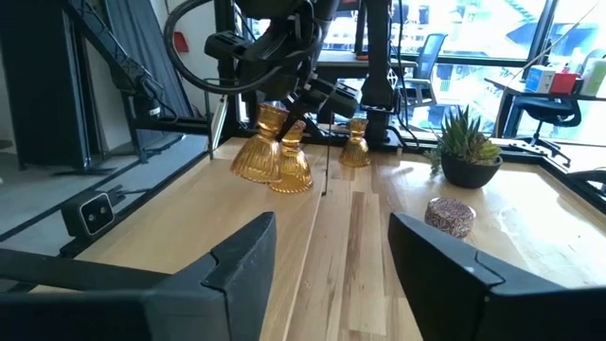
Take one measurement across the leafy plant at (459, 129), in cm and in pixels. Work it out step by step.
Actual span ≈ 8.8 cm
Endpoints: (457, 112), (464, 160)
Span in pixels = √((464 − 457)² + (160 − 112)²) = 49 px
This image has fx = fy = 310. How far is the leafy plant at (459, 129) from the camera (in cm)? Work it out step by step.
Distance = focal length × actual span ÷ span in pixels = 310 × 8.8 ÷ 49 = 55.7 cm
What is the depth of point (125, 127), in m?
3.079
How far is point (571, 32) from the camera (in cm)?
292.9
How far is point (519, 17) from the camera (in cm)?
302.1
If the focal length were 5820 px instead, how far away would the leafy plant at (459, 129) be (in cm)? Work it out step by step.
Distance = focal length × actual span ÷ span in pixels = 5820 × 8.8 ÷ 49 = 1045.2 cm
